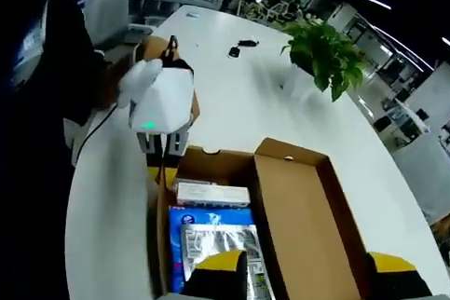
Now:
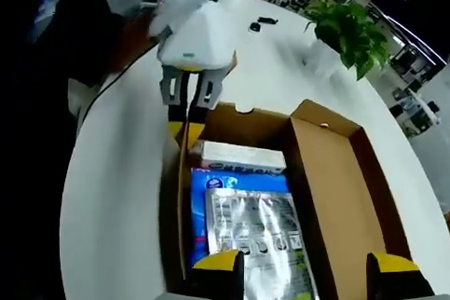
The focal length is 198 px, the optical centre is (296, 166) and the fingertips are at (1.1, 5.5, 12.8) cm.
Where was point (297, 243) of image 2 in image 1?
[259, 268]
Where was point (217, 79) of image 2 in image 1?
[182, 131]
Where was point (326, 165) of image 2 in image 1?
[287, 197]
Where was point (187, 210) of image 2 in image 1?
[168, 240]
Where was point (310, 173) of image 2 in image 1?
[270, 207]
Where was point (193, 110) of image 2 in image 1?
[166, 157]
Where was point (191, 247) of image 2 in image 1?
[171, 272]
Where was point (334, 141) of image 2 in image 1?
[298, 171]
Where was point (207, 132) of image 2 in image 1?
[182, 172]
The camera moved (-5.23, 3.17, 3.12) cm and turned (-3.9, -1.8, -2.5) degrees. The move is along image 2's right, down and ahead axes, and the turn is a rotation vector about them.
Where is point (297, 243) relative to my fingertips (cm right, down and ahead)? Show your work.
Match in image 1: (259, 268)
Lens distortion: too large to triangulate
Estimated depth ~ 23.1 cm
Right of the camera ~ 0.1 cm
Down from the camera ~ 9.5 cm
From the fingertips = (right, down, depth) - fingertips = (0.1, 9.5, 23.1) - (1.1, 5.5, 12.8) = (-1.0, 4.0, 10.3) cm
Would the fingertips close on that exact spot? no
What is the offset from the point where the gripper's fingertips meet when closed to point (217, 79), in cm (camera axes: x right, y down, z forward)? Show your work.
Match in image 1: (182, 131)
Lens distortion: too large to triangulate
Estimated depth ~ 19.8 cm
Right of the camera ~ -9.1 cm
Down from the camera ~ -10.0 cm
From the fingertips = (right, down, depth) - fingertips = (-9.1, -10.0, 19.8) - (1.1, 5.5, 12.8) = (-10.2, -15.5, 7.0) cm
Would the fingertips close on that exact spot? no
